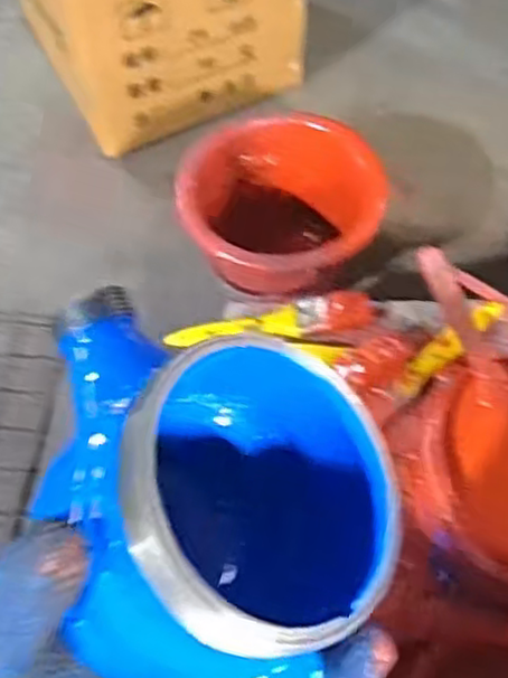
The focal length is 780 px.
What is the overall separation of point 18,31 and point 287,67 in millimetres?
396

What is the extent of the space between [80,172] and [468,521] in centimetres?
71.4

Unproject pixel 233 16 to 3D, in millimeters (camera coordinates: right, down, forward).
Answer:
(-25, -391, 908)

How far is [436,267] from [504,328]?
224mm

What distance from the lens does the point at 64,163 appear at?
3.324 ft

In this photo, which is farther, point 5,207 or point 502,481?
point 5,207

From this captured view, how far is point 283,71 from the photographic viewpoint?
1024 millimetres

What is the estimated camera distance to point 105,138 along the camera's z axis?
0.995 m

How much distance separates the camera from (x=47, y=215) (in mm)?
993

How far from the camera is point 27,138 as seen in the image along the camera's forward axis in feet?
3.359

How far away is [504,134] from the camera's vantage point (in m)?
0.988

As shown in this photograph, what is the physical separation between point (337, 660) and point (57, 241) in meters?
0.833

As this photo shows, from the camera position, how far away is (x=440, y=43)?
1060mm

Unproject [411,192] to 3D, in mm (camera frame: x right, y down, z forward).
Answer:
(202, -188, 984)

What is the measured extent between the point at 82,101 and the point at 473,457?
685mm

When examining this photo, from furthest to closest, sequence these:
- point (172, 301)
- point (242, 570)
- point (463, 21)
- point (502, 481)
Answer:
point (463, 21)
point (172, 301)
point (502, 481)
point (242, 570)

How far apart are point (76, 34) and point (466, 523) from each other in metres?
0.671

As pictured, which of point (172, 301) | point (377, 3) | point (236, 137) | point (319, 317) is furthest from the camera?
point (377, 3)

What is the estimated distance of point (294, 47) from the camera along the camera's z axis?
3.295 feet

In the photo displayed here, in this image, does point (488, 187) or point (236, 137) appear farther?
point (488, 187)

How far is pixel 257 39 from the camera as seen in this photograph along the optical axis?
954 millimetres

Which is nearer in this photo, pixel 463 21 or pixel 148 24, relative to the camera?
pixel 148 24

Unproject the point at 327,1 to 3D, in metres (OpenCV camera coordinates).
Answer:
(0.121, -0.558, 1.237)
